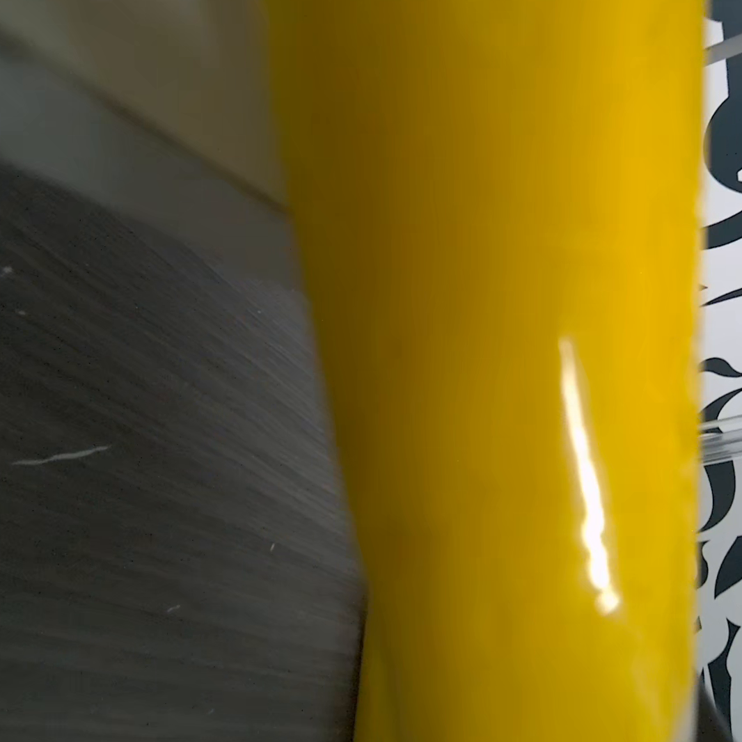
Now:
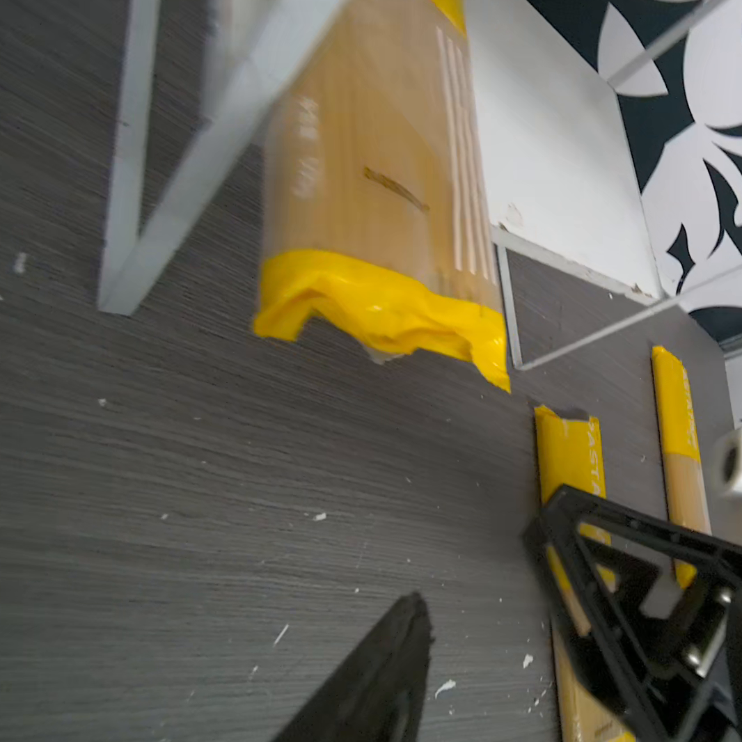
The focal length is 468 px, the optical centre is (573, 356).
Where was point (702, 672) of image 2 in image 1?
out of view
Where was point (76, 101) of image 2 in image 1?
out of view
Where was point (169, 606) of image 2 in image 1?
out of view
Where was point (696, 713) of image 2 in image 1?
moved
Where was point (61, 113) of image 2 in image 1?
out of view
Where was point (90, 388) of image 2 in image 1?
out of view
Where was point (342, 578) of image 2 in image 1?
out of view
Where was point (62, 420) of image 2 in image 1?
out of view
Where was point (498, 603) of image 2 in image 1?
out of view
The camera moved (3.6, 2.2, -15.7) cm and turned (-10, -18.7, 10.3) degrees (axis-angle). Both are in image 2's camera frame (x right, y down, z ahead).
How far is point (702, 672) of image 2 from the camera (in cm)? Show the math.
Same point in image 1: out of view, so can't triangulate
Estimated depth ≈ 15.1 cm
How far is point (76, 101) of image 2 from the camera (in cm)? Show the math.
Same point in image 1: out of view, so can't triangulate
Estimated depth ≈ 24.6 cm
